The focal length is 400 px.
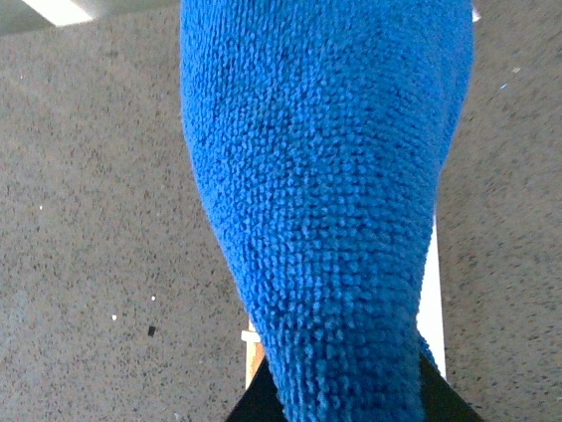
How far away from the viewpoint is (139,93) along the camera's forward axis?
0.355 metres

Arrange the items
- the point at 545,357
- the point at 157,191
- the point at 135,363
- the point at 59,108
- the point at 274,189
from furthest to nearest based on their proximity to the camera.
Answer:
the point at 59,108 → the point at 157,191 → the point at 135,363 → the point at 545,357 → the point at 274,189

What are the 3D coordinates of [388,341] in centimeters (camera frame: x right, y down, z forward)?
(1.7, 2.1, 6.1)

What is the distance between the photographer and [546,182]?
25.0cm

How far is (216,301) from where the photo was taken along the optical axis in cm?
28.5

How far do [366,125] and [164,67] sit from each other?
0.325 meters

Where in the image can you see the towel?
(323, 172)

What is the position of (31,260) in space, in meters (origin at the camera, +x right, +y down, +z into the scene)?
(-0.210, 0.042, 0.337)

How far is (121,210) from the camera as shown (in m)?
0.327

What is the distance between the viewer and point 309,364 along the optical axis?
0.060 m

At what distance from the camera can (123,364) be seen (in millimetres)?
292

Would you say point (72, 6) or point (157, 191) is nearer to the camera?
point (157, 191)

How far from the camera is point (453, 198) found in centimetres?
26.2

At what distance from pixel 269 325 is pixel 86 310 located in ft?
0.965

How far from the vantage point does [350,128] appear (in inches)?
2.91

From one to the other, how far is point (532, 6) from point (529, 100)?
7.7 centimetres

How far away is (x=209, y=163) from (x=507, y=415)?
239 millimetres

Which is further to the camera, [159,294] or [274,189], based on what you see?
[159,294]
